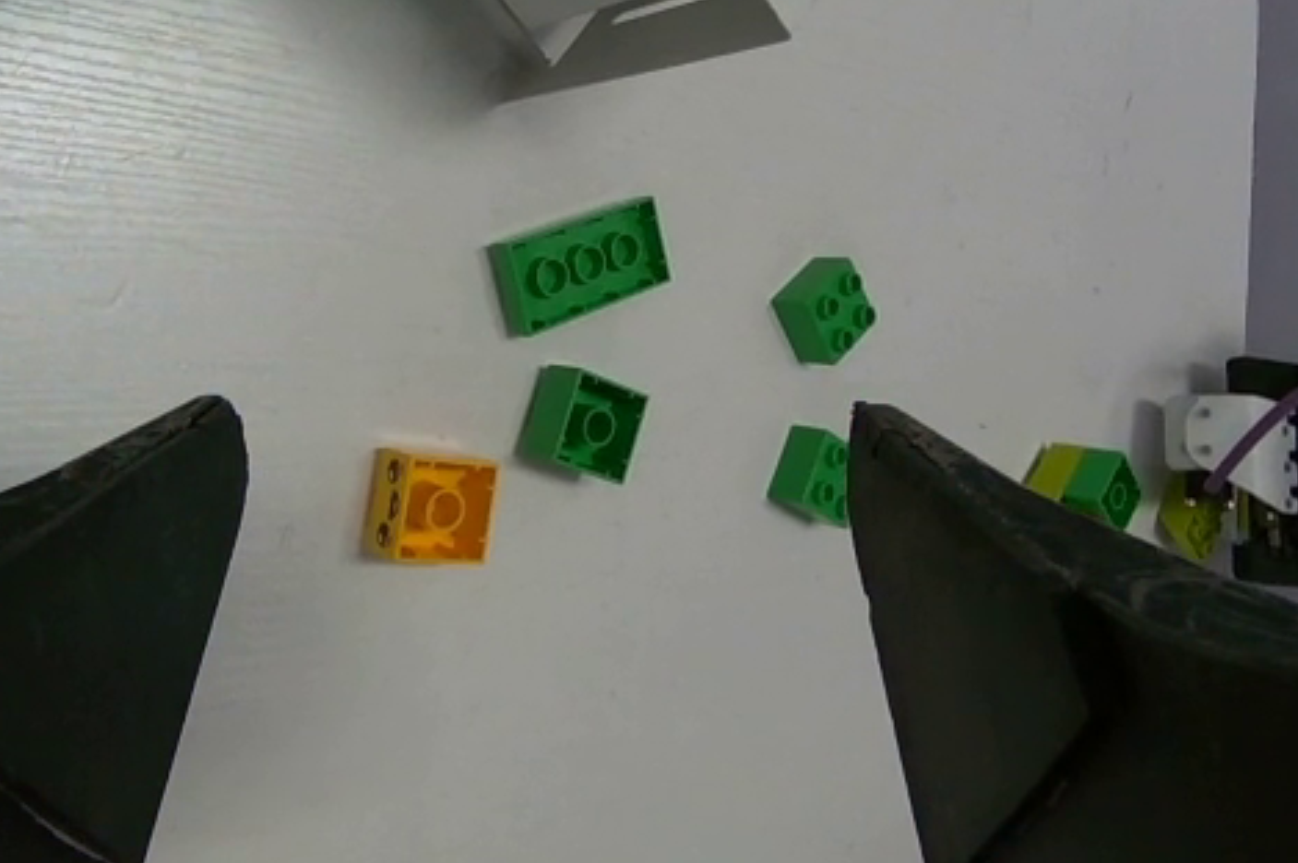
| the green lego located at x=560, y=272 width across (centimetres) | 3.1 |
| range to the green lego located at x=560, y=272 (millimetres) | 364 |
